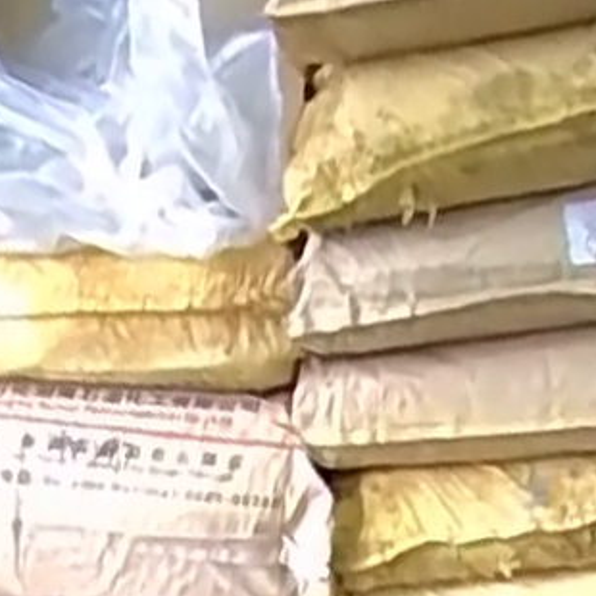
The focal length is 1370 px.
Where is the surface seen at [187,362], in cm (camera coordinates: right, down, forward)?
(-11.0, 6.5, 138.4)

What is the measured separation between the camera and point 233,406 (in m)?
1.41

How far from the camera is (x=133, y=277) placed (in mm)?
1333

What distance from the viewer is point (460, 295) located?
4.165ft

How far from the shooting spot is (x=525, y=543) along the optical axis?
1.37m

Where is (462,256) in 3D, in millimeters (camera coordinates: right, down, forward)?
(154, -39, 1290)

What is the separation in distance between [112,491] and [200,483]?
0.09 m

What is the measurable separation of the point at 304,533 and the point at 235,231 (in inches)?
12.32

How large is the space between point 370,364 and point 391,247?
4.92 inches

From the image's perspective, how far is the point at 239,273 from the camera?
132.8 cm

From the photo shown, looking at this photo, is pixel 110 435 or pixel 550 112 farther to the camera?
pixel 110 435

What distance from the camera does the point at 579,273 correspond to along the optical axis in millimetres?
1280

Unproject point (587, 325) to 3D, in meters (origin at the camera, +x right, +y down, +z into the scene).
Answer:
(0.282, 0.026, 1.327)

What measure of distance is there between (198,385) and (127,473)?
0.377 feet

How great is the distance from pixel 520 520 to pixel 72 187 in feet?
1.80

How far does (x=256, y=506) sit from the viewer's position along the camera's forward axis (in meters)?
1.40

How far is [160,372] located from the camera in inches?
54.96

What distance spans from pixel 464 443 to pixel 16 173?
49.9cm

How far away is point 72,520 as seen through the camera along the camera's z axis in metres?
1.41
